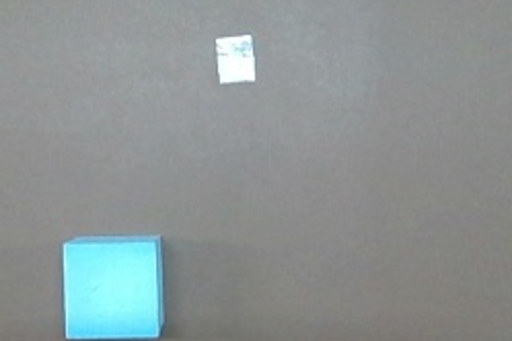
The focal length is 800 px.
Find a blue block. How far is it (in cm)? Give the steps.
Pixel: (112, 272)
Endpoints: (114, 237), (114, 337)
Span in pixels = 337 - 237 = 100 px
Physical span ≈ 6.3 cm
Distance from the camera = focal length · physical span / span in pixels = 800 · 6.3 / 100 = 50.4 cm
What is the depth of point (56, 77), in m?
0.536
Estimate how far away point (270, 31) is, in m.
0.525
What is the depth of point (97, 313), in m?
0.496
